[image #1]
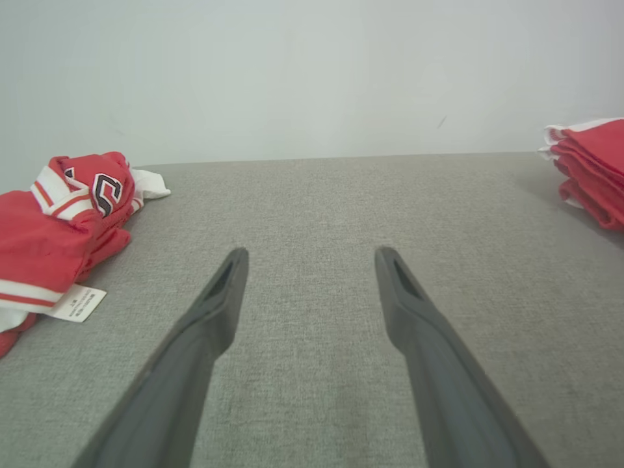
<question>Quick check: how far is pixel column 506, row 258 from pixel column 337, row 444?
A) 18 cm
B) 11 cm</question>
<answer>A</answer>
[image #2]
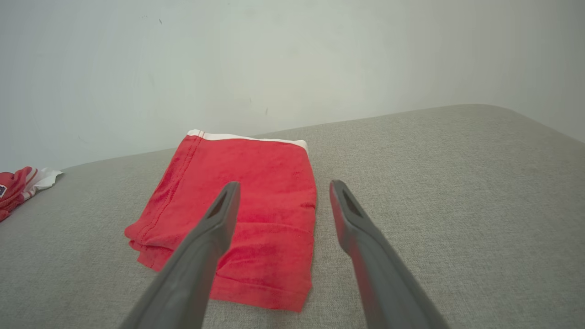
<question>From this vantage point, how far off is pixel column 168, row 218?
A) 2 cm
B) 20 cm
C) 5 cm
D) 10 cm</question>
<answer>B</answer>
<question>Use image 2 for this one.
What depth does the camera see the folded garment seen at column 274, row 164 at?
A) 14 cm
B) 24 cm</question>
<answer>B</answer>
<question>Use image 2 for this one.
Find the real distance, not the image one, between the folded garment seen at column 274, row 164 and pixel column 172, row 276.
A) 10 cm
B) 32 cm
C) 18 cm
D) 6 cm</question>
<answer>C</answer>
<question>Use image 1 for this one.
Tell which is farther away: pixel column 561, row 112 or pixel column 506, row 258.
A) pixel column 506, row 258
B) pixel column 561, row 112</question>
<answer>B</answer>
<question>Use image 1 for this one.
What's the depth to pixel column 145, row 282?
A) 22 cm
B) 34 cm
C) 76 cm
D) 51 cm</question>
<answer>A</answer>
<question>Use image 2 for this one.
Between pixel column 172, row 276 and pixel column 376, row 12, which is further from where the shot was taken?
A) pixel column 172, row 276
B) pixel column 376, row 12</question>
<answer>B</answer>
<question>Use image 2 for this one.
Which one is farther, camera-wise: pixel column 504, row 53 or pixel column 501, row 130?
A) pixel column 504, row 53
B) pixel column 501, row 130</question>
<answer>A</answer>
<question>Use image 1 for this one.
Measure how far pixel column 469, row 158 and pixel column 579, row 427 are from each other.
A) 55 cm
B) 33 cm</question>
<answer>B</answer>
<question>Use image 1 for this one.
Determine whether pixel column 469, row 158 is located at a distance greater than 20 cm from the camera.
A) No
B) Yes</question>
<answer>B</answer>
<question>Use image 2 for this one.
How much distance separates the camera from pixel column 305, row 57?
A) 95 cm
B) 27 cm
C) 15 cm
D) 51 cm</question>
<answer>D</answer>
